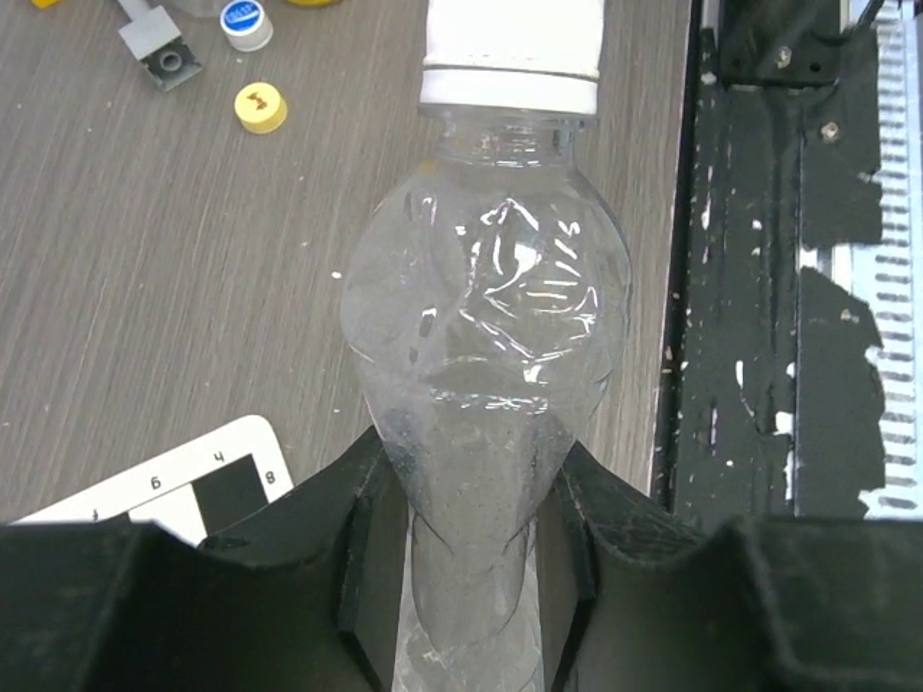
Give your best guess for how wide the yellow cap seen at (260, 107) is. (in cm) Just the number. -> 3.0
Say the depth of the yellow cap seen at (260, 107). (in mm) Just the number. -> 391
